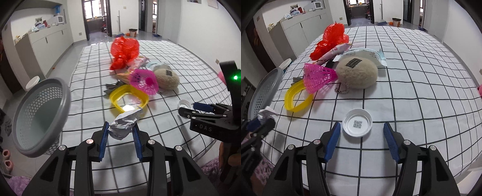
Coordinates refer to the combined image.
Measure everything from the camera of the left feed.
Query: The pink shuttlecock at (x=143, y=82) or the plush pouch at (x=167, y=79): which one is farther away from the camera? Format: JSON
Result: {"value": "pink shuttlecock"}
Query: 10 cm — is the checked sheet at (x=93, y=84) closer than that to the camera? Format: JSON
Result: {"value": false}
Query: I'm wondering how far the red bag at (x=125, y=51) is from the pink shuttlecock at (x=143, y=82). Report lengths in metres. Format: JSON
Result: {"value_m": 0.125}
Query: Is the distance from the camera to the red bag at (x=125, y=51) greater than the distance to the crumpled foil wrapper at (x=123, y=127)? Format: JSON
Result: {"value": true}
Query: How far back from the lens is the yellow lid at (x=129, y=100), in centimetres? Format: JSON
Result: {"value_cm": 20.6}
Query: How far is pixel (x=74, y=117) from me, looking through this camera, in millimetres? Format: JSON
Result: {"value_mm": 179}
